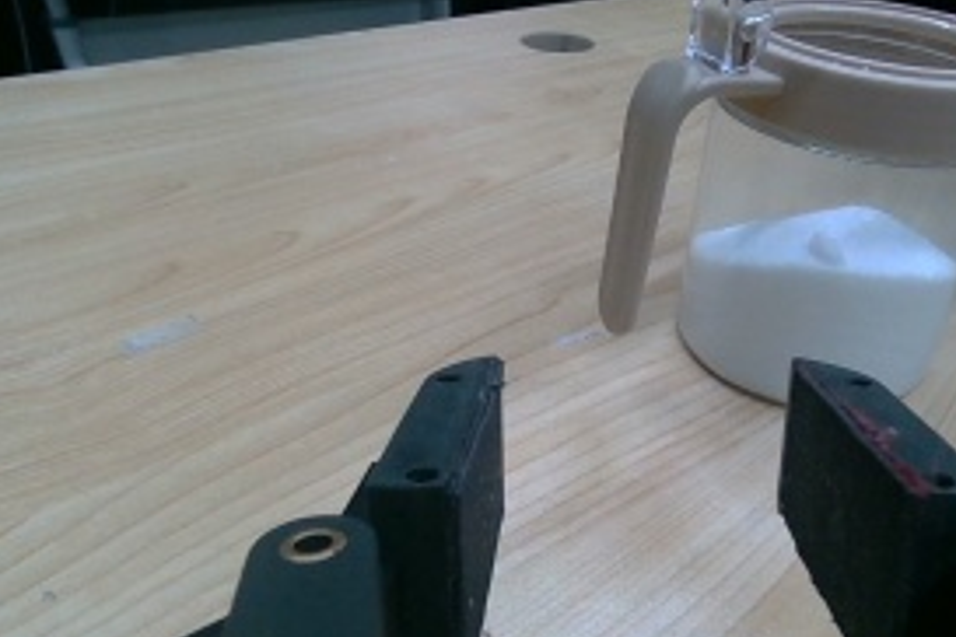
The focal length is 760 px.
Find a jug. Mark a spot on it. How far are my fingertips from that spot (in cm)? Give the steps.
Where the fingertips would meet: pixel (636, 429), depth ≈ 11.4 cm
Jug: pixel (877, 96), depth ≈ 16.1 cm
Ahead = object depth - fingertip depth = 16.1 - 11.4 = 4.7 cm
Right of the fingertips ≈ 5.5 cm
Down from the fingertips ≈ -6.8 cm
Straight-line distance = √(ahead² + right² + down²) = √(4.7² + 5.5² + (-6.8)²) = 9.9 cm
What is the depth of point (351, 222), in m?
0.29
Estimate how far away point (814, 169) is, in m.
0.18
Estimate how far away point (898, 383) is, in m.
0.22
